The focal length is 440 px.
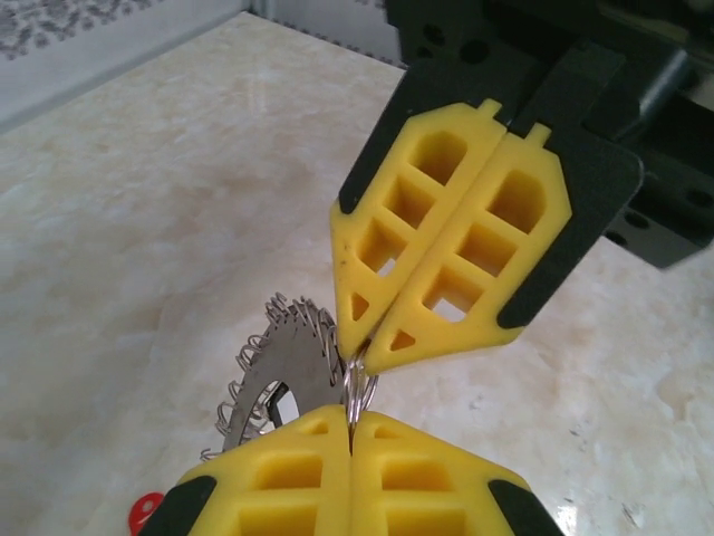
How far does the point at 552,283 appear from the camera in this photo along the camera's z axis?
0.084 meters

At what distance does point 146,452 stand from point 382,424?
0.230 meters

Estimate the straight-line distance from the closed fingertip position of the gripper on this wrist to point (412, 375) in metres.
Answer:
0.230

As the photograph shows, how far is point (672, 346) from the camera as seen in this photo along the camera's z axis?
36.8cm

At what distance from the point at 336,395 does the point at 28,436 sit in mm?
241

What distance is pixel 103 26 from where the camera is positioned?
509mm

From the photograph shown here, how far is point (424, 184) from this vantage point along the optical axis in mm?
94

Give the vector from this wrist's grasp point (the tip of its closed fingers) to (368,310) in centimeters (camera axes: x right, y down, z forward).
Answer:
(0.4, -2.5, 0.7)

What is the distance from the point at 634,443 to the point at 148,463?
323 mm

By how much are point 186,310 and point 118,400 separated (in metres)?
0.076

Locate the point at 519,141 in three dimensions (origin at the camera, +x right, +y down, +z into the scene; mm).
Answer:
(34, -26, 87)

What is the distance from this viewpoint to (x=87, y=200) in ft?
1.240

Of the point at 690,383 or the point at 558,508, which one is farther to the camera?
the point at 690,383

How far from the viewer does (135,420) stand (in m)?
0.269

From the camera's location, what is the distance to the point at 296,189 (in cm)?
42.6

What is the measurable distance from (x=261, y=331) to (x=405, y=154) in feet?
0.812

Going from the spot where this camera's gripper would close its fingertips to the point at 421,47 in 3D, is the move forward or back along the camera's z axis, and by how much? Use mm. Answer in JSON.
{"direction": "forward", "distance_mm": 21}

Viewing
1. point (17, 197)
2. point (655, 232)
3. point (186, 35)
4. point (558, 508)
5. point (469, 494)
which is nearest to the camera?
point (469, 494)

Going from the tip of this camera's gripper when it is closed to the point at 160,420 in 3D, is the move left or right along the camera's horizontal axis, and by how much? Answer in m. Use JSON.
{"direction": "left", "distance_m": 0.119}

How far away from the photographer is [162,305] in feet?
1.061

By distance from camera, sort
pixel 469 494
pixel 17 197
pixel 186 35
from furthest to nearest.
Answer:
pixel 186 35 → pixel 17 197 → pixel 469 494

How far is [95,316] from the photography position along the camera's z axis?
0.309 metres

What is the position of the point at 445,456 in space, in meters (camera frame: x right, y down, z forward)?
(0.016, 0.030, 0.071)

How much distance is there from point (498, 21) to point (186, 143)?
0.412m

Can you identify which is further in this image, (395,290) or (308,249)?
(308,249)

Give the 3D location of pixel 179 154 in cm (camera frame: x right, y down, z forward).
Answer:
(-16.9, -11.6, 43.4)
